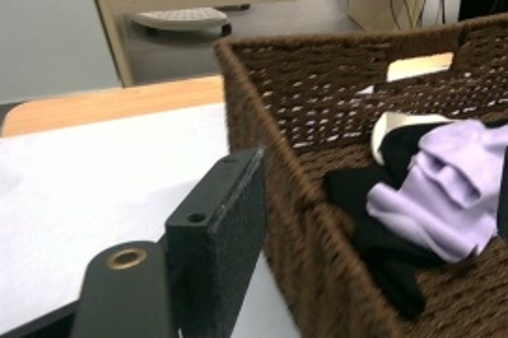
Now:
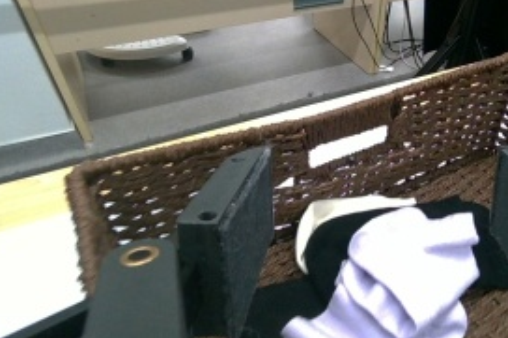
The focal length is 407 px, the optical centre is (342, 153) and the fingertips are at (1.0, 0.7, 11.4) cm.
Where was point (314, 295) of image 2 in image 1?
[390, 178]
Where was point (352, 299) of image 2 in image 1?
[426, 175]
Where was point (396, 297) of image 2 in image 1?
[464, 175]
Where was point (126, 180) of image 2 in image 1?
[253, 58]
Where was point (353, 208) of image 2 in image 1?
[420, 120]
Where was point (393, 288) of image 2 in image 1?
[461, 168]
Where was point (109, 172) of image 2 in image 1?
[241, 48]
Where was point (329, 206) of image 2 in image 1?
[399, 118]
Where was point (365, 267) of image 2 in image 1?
[436, 155]
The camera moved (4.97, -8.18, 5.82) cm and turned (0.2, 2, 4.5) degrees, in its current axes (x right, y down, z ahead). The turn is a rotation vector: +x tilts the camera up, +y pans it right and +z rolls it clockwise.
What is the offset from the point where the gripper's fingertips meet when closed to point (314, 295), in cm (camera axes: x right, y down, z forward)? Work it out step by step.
Match in image 1: (390, 178)
Lens distortion: small
Without the rotation = (390, 178) rotated by (-0.2, -2, -4.5) degrees = (378, 176)
Parallax in y = 176 - 295 = -119 px
Pixels from centre = 176 - 153 = 23 px
Depth = (focal length · move down - pixels from centre · move ahead) / parallax = (407 · (-8.18) - 23 · 5.82) / (-119) = (-3329.26 - 133.86) / (-119) = -3463.12 / (-119) = 29.1 cm
Right of the camera = (x - centre x) · depth / focal length = (314 - 342) · 29.1 / 407 = -2.0 cm
Down from the camera = (y - centre y) · depth / focal length = (295 - 153) · 29.1 / 407 = 10.2 cm
Offset = (right, down, depth) - fingertips = (-2.0, 10.2, 29.1) - (1.0, 0.7, 11.4) = (-3.0, 9.5, 17.7) cm
Between the fingers? no
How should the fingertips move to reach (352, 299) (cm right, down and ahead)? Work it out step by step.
Match in image 1: (426, 175)
Lens distortion: small
Without the rotation = (426, 175) rotated by (-0.2, -2, -4.5) degrees = (413, 170)
Parallax in y = 170 - 299 = -129 px
Pixels from centre = 170 - 153 = 17 px
Depth = (focal length · move down - pixels from centre · move ahead) / parallax = (407 · (-8.18) - 17 · 5.82) / (-129) = (-3329.26 - 98.94) / (-129) = -3428.2 / (-129) = 26.6 cm
Right of the camera = (x - centre x) · depth / focal length = (352 - 342) · 26.6 / 407 = 0.7 cm
Down from the camera = (y - centre y) · depth / focal length = (299 - 153) · 26.6 / 407 = 9.5 cm
Offset = (right, down, depth) - fingertips = (0.7, 9.5, 26.6) - (1.0, 0.7, 11.4) = (-0.3, 8.8, 15.2) cm
Between the fingers? no
